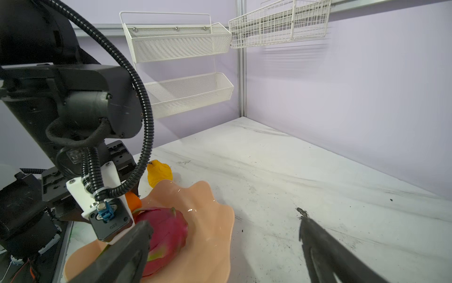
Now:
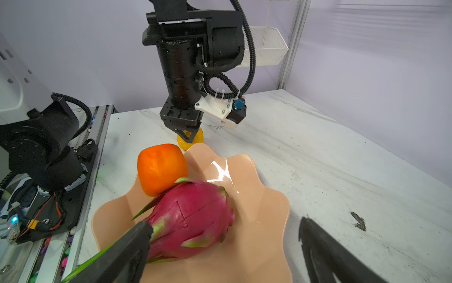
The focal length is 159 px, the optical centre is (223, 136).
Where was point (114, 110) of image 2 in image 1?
hidden
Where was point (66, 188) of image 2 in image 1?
[39, 251]
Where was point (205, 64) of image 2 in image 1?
moved
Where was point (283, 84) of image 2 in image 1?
[243, 111]
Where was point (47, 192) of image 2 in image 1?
[21, 260]
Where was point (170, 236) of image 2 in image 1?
hidden
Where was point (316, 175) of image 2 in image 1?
[269, 184]
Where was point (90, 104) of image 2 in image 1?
hidden
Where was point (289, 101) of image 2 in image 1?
[249, 125]
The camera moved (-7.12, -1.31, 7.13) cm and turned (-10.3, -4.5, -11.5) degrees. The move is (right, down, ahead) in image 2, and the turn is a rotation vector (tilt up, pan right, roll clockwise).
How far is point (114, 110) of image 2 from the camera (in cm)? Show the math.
Match in image 1: hidden, so can't triangulate
Depth ≈ 56.0 cm
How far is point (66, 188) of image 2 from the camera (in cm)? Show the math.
Match in image 1: (39, 251)
Lens distortion: small, but non-square pixels can throw off triangulation
Depth ≈ 27.9 cm
